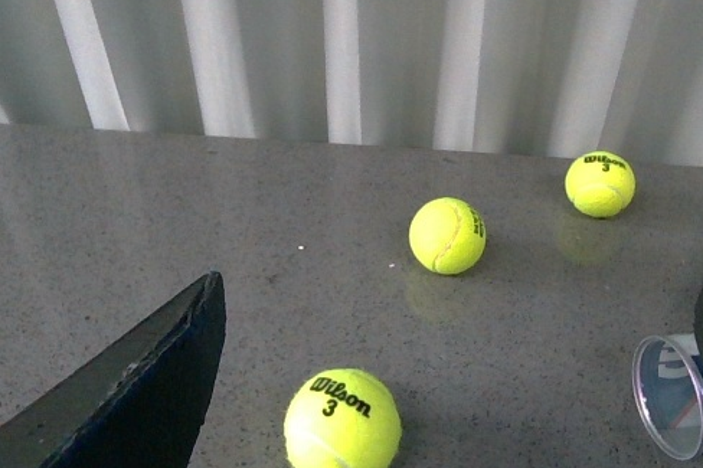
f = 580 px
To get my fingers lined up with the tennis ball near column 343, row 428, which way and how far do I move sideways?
Left 41 millimeters
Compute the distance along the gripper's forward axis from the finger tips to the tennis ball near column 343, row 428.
123 millimeters
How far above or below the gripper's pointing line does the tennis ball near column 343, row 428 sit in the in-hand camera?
Down 204 millimeters
